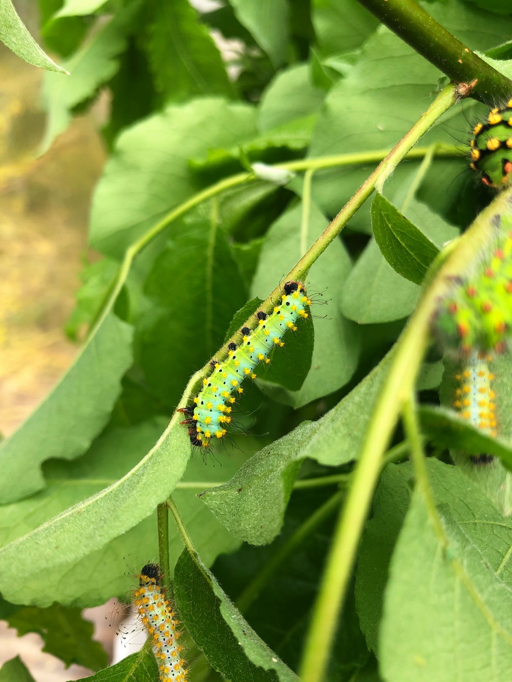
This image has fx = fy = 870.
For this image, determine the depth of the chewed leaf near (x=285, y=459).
6.0 in or so.
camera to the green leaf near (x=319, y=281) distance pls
It's roughly 8.1 in from the lens.
